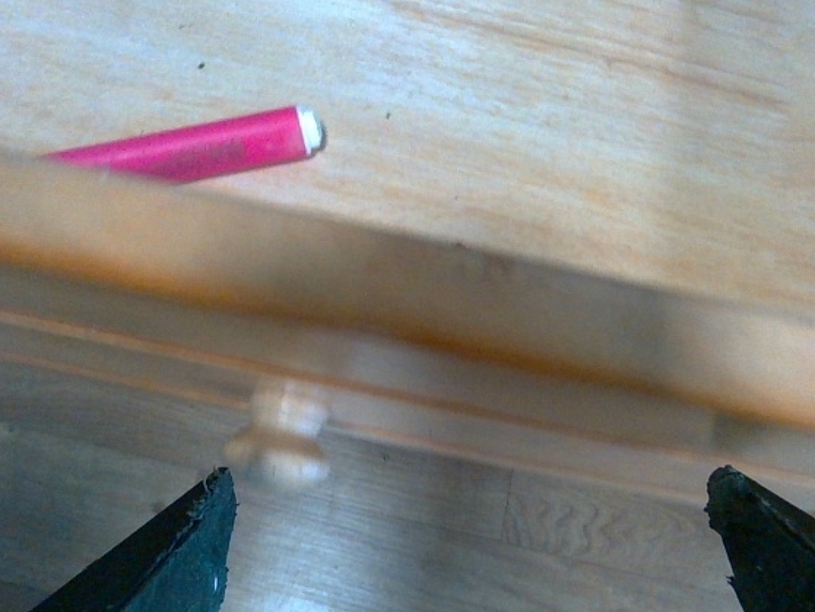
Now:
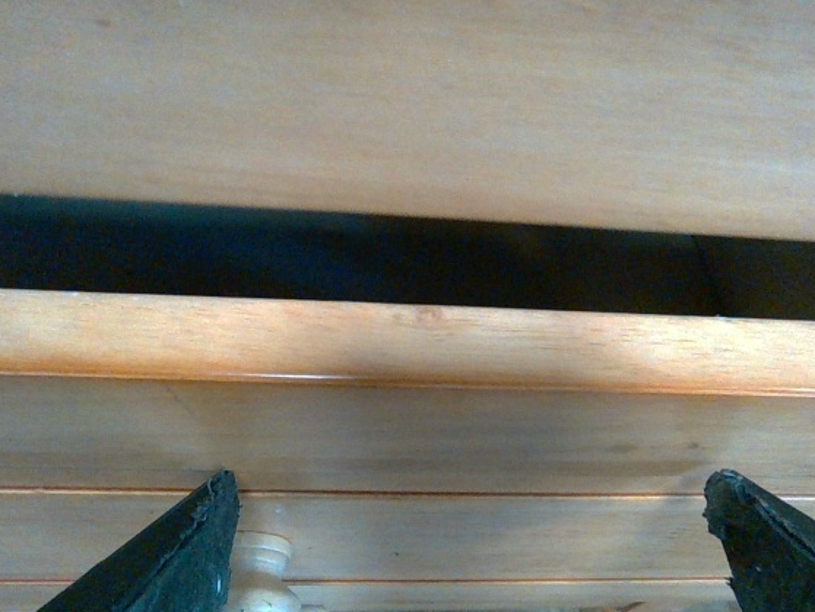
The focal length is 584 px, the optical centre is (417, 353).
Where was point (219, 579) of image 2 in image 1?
on the gripper
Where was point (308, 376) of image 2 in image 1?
moved
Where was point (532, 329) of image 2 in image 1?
moved
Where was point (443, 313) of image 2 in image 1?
moved
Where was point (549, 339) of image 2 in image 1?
moved
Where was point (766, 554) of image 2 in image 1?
on the gripper
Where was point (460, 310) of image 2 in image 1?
moved
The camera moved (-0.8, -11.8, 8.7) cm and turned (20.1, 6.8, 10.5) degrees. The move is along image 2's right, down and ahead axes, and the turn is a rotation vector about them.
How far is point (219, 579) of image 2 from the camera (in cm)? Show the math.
Match in image 1: it moves with the camera, so can't triangulate
Estimated depth ≈ 8.8 cm
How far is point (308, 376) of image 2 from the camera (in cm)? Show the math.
Match in image 1: it moved, so can't triangulate
Estimated depth ≈ 7.3 cm
